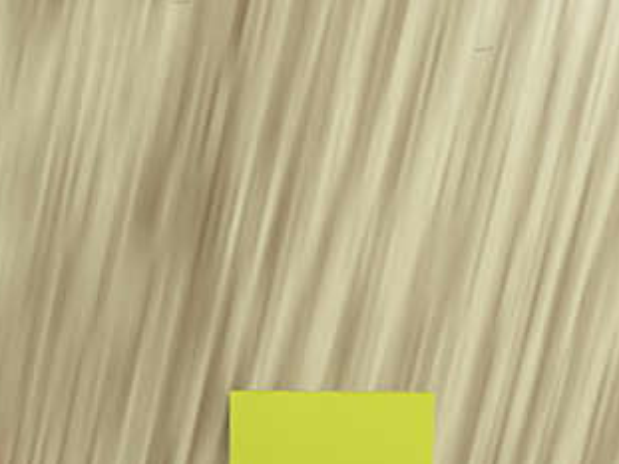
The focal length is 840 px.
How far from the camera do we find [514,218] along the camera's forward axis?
256mm

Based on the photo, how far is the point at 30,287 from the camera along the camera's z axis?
0.836 feet

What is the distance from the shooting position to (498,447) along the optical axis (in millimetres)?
259

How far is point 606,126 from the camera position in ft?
0.84

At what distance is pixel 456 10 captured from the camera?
254 mm

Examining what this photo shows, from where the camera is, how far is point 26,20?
25.2 cm

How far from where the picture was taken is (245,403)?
0.836ft
